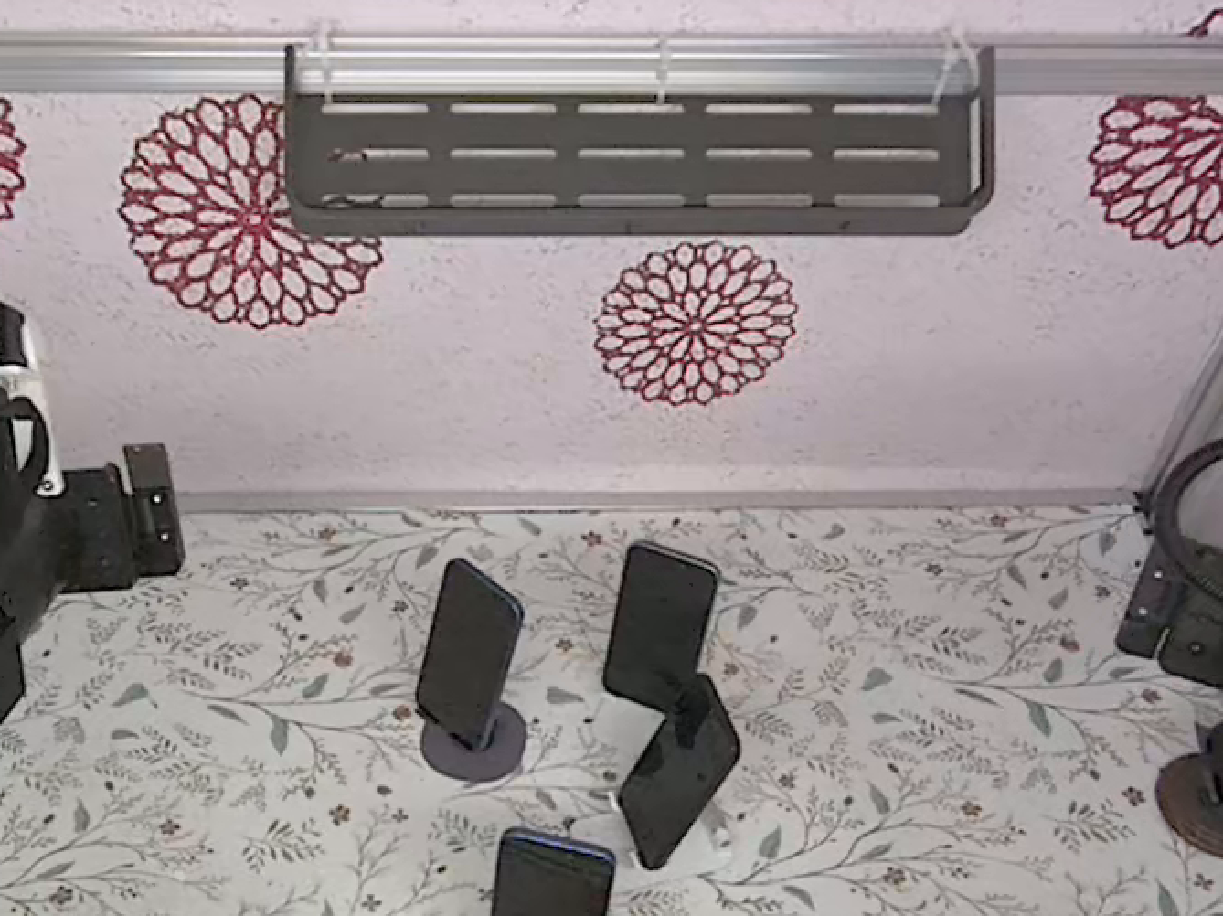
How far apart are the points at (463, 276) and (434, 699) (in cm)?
35.3
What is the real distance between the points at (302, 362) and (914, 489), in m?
0.592
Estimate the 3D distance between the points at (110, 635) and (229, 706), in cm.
13.5
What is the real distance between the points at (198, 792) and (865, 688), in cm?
54.2
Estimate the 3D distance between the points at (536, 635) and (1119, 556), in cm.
53.0
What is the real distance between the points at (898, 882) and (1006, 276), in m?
0.504
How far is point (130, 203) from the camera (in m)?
1.054
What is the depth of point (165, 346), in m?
1.151
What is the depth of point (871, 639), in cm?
114.8
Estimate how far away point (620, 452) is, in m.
1.253
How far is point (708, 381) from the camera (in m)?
1.200
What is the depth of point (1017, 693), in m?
1.111
